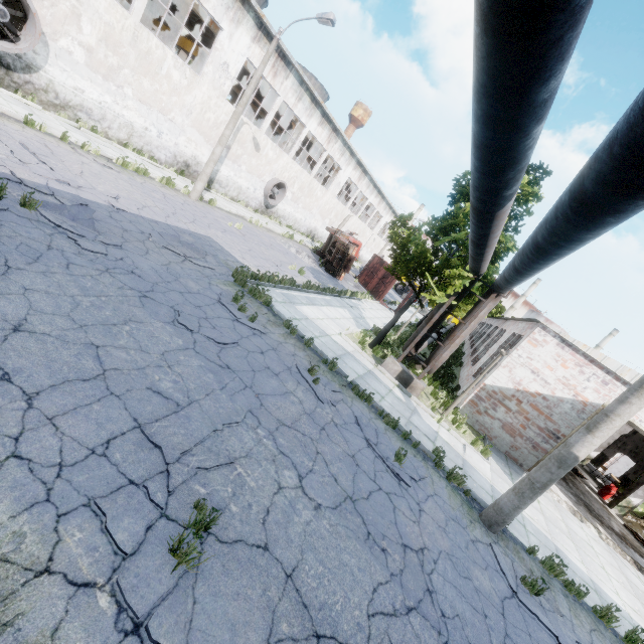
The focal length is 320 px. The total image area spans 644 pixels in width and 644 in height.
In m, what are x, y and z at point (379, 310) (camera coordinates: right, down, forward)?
(4.51, -0.90, 25.11)

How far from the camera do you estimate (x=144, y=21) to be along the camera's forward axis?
2448cm

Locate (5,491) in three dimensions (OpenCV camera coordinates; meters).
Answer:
(-2.82, 1.51, 2.87)

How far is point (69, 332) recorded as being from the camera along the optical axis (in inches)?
188

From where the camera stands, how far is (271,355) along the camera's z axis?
8.02 meters

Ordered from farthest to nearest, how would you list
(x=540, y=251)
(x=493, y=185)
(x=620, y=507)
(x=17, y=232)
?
(x=620, y=507) → (x=17, y=232) → (x=540, y=251) → (x=493, y=185)

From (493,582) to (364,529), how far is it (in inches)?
121

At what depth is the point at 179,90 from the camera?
17594 mm

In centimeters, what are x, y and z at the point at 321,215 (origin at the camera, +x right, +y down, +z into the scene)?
(-6, -1204, 3653)

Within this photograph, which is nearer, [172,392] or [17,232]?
[172,392]

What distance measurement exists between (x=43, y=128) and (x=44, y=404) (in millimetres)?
12955

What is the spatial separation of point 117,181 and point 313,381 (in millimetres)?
10770

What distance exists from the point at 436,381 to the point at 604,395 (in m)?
6.05

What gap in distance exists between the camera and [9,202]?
6613mm

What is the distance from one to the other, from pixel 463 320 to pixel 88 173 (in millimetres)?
14102

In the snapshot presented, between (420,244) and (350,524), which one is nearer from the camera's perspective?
(350,524)

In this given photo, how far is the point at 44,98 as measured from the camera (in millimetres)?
13953

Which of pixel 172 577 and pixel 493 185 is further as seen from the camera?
pixel 493 185

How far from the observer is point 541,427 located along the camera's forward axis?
1276cm

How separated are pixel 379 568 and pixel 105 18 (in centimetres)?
2135

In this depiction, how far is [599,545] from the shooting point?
11102mm

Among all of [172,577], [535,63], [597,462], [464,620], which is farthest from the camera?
[597,462]

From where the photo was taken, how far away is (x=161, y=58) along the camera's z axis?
1608 centimetres
